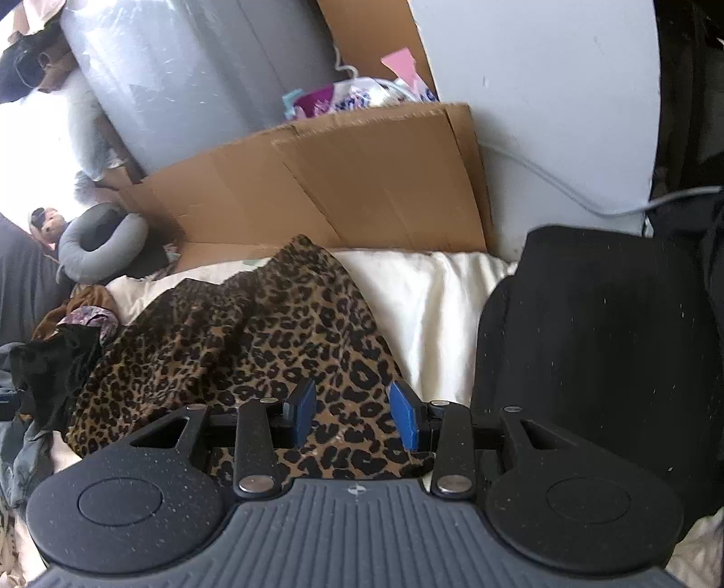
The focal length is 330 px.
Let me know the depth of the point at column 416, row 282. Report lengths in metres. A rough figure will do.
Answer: 0.40 metres
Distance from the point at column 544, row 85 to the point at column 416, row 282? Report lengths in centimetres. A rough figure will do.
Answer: 27 centimetres
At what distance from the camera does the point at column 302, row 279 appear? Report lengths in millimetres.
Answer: 494 millimetres
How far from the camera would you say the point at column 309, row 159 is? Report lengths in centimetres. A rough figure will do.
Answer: 39 centimetres
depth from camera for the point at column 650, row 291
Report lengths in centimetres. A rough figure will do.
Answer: 25 centimetres
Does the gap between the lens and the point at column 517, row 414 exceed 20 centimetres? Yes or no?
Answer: no
